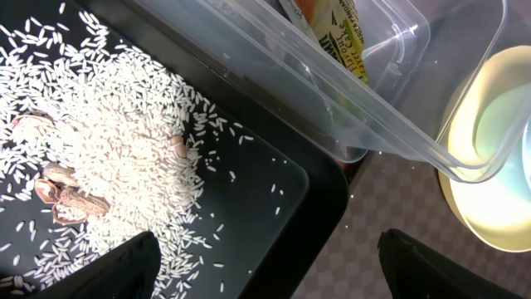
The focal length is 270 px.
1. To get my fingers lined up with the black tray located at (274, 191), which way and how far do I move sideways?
0.6 cm to the right.
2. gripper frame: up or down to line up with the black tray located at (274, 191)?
Down.
